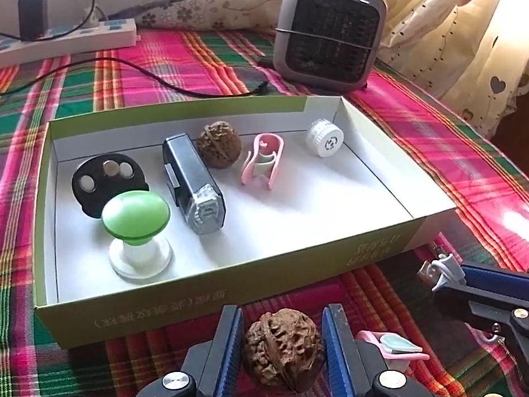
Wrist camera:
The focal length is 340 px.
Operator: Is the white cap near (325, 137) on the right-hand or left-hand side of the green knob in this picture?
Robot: Right.
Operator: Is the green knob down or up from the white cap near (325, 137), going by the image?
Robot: Down.
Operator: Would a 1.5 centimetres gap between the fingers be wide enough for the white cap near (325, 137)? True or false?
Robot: False.
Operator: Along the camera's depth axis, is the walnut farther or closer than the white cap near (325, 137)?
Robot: Closer.
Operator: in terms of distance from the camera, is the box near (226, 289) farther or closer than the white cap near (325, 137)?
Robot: Closer.
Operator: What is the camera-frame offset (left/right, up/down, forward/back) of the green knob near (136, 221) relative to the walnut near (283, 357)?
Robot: Left 6.6 centimetres, up 4.3 centimetres, forward 4.5 centimetres.
